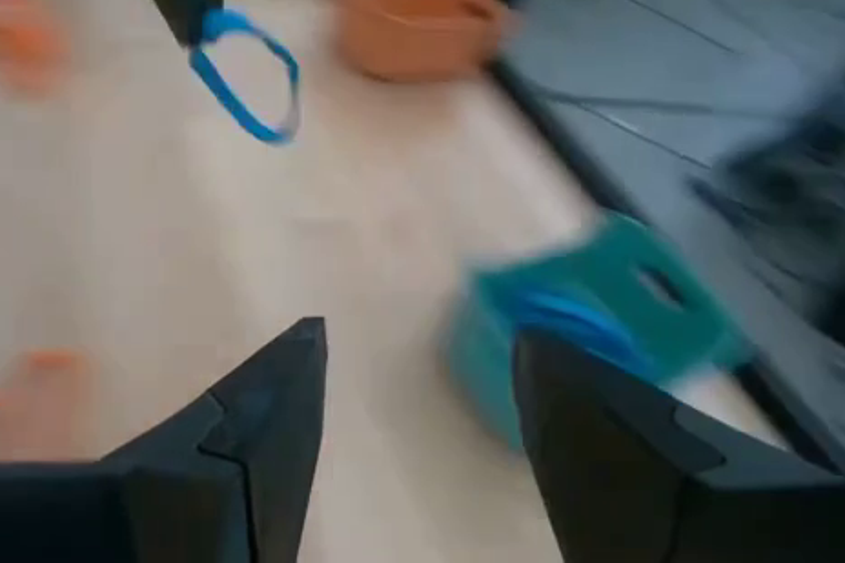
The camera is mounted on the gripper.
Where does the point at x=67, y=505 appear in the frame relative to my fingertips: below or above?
below
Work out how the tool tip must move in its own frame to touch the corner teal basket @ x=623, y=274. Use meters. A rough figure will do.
right 0.15m, then down 0.10m, then forward 0.24m
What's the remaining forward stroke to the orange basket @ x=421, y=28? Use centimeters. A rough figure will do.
approximately 40cm
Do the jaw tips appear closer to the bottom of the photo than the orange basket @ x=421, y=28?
yes
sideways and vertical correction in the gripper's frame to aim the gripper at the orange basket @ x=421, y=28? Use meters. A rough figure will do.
right 0.03m, then up 0.05m
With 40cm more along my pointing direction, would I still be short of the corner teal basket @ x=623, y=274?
no
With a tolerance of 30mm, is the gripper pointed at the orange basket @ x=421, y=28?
no
